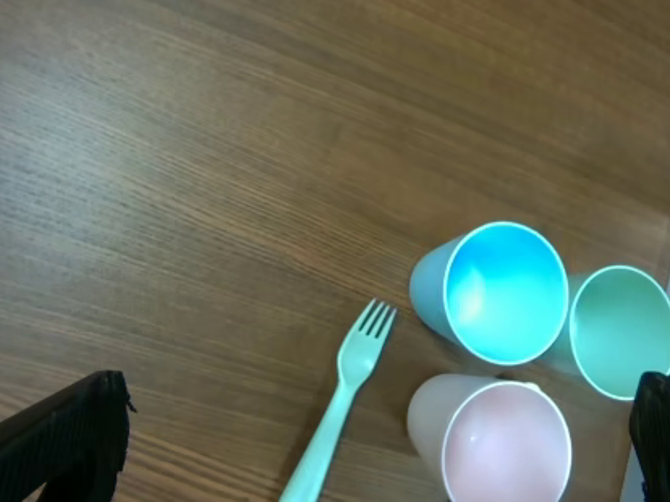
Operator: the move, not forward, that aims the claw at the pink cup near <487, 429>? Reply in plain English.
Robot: The end effector points straight at the pink cup near <487, 429> after shifting 5.9 cm right and 16.6 cm down.
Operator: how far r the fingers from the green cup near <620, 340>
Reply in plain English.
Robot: Measured at the fingertips, my distance to the green cup near <620, 340> is 28.8 cm.
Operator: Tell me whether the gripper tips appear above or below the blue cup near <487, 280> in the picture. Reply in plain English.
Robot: The gripper tips appear below the blue cup near <487, 280> in the picture.
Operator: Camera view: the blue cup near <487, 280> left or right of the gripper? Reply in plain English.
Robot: Compared with the jaws, the blue cup near <487, 280> is off to the right.
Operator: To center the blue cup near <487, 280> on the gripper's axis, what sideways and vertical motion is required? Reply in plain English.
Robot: In the end effector's frame, pointing the fingers straight at the blue cup near <487, 280> calls for a shift of 7.1 cm right and 12.6 cm down.
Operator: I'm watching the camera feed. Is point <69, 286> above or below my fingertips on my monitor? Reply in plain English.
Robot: In the image, point <69, 286> is above the fingertips.
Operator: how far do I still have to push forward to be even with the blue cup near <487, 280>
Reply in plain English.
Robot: Moving straight along its axis, the tool tip reaches the level of the blue cup near <487, 280> after 22.7 cm.
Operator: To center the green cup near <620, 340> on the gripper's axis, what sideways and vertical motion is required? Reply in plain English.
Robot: To center the green cup near <620, 340> on the tool axis, the gripper moves 15.2 cm right and 14.9 cm down.
